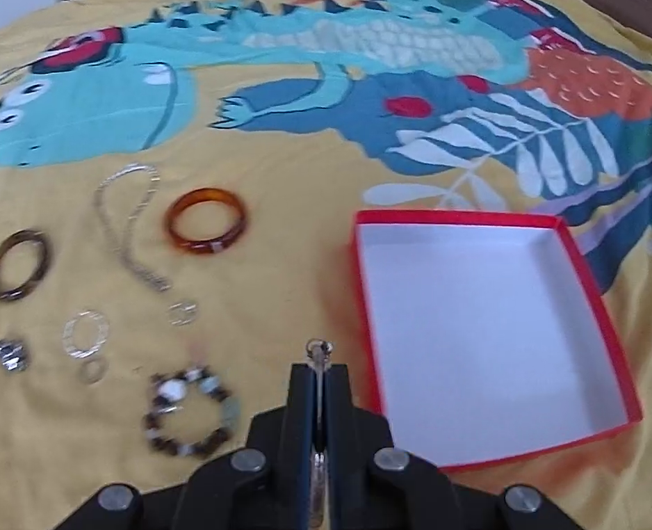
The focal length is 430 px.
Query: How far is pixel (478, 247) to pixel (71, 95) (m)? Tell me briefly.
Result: Straight-line distance, pixel (478, 247) to pixel (71, 95): 0.581 meters.
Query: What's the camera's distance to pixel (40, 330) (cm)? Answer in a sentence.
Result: From where the picture was taken, pixel (40, 330) is about 29.5 centimeters away.
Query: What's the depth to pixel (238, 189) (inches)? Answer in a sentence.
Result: From the viewpoint of this photo, pixel (238, 189) is 15.8 inches away.
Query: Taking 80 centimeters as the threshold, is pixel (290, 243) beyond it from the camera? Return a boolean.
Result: false
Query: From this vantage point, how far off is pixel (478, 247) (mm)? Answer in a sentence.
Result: Pixel (478, 247) appears at a camera distance of 372 millimeters.
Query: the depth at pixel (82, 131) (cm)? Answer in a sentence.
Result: In this image, the depth of pixel (82, 131) is roughly 45.4 centimeters.
